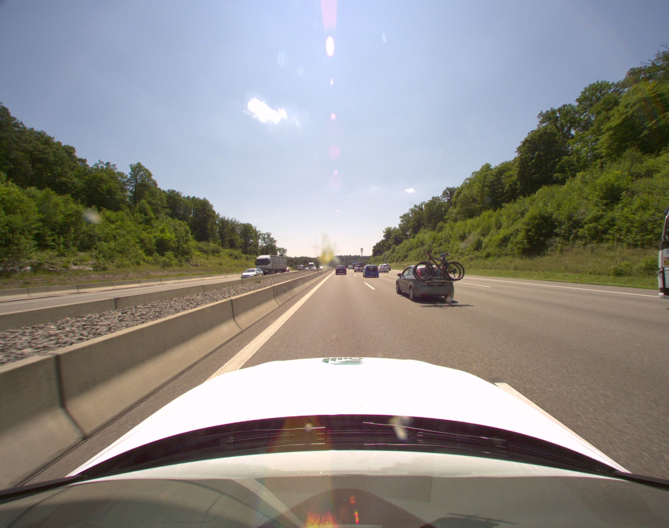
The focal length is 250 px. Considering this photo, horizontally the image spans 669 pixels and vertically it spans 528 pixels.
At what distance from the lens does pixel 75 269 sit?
2905cm

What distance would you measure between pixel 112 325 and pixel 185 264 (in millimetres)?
54030

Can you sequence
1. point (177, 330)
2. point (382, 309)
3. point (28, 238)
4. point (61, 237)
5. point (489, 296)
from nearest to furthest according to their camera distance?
point (177, 330) → point (382, 309) → point (489, 296) → point (28, 238) → point (61, 237)

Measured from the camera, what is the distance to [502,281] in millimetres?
19198

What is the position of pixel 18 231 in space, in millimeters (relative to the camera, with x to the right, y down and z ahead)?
(-33405, -3238, 26072)

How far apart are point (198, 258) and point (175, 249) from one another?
11052 millimetres

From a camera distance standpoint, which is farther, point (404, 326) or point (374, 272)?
point (374, 272)

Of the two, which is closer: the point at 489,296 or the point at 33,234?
the point at 489,296

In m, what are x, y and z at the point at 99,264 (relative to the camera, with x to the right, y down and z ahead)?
(-30.82, 0.29, 32.15)

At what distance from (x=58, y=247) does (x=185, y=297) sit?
3596 cm

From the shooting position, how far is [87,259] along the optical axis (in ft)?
106

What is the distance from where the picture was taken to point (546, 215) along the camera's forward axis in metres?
27.6

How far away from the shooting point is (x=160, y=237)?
47512mm

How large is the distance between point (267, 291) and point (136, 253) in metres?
43.0

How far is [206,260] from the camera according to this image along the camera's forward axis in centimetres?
6473

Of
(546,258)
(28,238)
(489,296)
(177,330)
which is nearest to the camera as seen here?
(177,330)

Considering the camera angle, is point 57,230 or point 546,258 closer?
point 546,258

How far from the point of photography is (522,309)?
787 cm

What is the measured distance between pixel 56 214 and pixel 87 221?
630cm

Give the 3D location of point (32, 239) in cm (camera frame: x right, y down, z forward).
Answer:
(-3366, -250, 2745)

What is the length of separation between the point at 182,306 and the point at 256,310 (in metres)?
1.86

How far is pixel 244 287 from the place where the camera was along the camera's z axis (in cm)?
1087

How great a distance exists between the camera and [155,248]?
45890 millimetres
